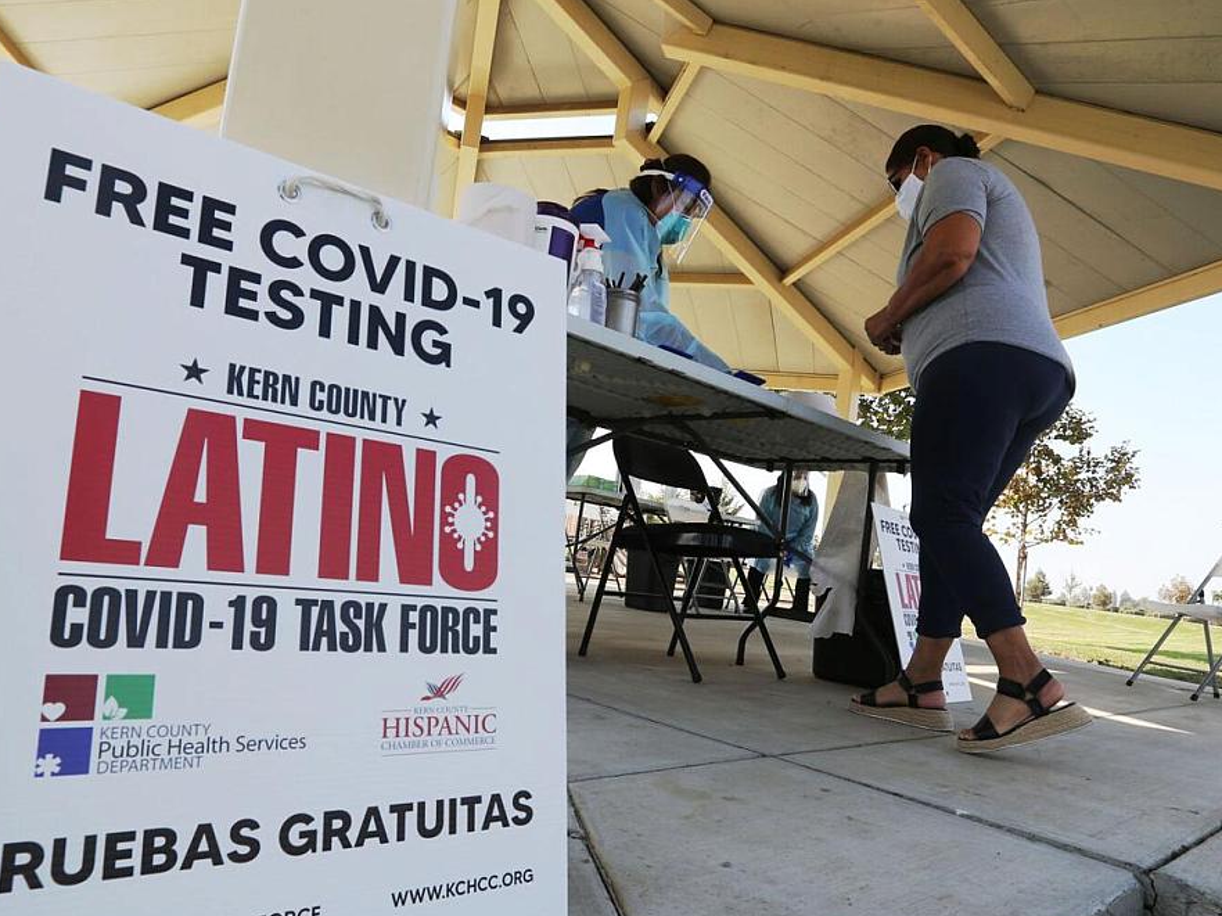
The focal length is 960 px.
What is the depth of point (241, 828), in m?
1.024
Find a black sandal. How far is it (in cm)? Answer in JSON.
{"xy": [1031, 724], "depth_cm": 217.7}
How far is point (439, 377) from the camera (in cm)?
122.5
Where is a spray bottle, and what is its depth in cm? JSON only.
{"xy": [588, 276], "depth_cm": 224.7}
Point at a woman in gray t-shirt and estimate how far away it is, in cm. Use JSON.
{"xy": [969, 424], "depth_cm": 231.0}
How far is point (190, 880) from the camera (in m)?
0.994
